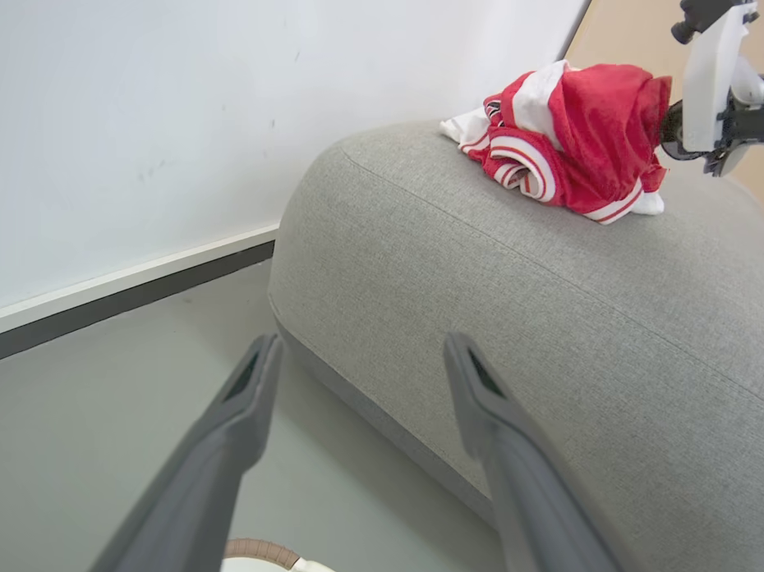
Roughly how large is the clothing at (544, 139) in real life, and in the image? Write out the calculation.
True size: about 19.2 cm
Opposite edges: (445, 133), (656, 147)
Apparent size = sqrt((656 - 445)^2 + (147 - 133)^2) = 211 px
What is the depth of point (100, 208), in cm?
47.9
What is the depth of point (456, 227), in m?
0.35
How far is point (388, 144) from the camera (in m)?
0.41
